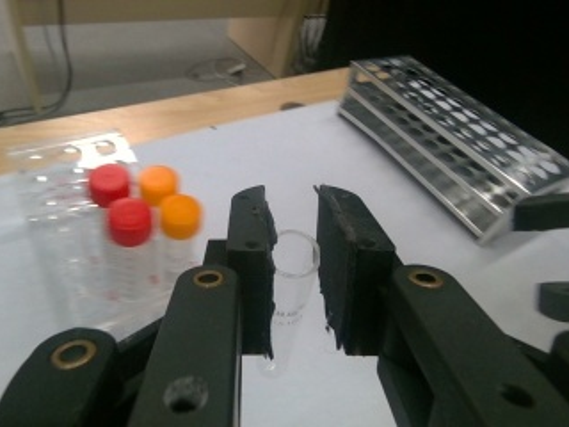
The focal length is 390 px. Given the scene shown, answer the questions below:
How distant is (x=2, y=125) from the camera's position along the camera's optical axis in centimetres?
132.2

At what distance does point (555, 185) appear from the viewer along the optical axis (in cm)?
37.9

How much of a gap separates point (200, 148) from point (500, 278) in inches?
12.58

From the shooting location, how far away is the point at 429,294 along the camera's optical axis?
70mm

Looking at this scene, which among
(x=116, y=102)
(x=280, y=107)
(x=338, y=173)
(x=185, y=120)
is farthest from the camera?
(x=116, y=102)

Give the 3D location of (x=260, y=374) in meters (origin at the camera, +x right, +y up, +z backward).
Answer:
(-0.017, -0.107, -0.257)

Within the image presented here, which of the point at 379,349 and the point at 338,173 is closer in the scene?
the point at 379,349

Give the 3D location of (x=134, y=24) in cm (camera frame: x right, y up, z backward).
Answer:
(-85.9, 108.2, -212.9)

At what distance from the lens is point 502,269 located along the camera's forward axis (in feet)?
1.26

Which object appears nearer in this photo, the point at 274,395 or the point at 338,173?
the point at 274,395

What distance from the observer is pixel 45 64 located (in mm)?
1592

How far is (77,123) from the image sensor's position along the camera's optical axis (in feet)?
1.38

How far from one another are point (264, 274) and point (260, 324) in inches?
0.44

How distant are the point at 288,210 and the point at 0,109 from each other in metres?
1.54

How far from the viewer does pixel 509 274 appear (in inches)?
15.01

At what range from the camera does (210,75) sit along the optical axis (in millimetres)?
1899

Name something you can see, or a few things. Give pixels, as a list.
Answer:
- clear tube [294,267]

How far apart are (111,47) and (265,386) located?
2087 millimetres
